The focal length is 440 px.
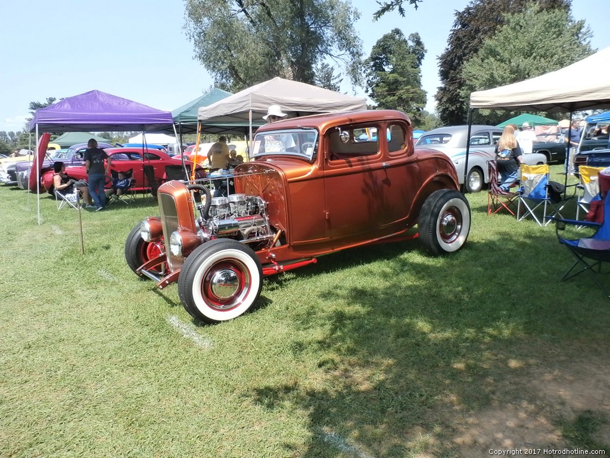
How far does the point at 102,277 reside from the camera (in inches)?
219

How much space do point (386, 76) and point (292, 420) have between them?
5096cm

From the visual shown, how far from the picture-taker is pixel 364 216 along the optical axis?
16.8 feet

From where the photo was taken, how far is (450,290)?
4492 millimetres

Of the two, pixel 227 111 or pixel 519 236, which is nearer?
pixel 519 236

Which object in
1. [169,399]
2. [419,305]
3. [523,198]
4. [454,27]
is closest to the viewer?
[169,399]

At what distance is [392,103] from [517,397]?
47629 millimetres

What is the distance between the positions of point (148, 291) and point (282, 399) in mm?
2633

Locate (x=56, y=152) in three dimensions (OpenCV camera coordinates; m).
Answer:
(-10.39, -3.20, 18.36)

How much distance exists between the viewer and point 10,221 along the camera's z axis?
9805 mm

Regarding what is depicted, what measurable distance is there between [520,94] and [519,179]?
146cm

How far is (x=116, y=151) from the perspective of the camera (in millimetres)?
13352

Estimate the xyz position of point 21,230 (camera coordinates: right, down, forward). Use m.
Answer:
(-5.63, 0.03, 8.73)

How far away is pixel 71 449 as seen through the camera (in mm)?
2531

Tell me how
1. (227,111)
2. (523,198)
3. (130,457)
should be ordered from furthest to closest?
1. (227,111)
2. (523,198)
3. (130,457)

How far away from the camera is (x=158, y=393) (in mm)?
3020

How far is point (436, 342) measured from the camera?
11.4ft

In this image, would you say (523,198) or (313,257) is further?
(523,198)

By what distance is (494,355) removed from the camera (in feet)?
10.7

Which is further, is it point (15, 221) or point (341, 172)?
point (15, 221)

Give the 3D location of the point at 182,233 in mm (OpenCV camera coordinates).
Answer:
(-1194, 44, 4289)

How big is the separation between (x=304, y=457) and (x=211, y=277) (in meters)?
1.99

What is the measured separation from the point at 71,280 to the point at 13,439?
3127mm
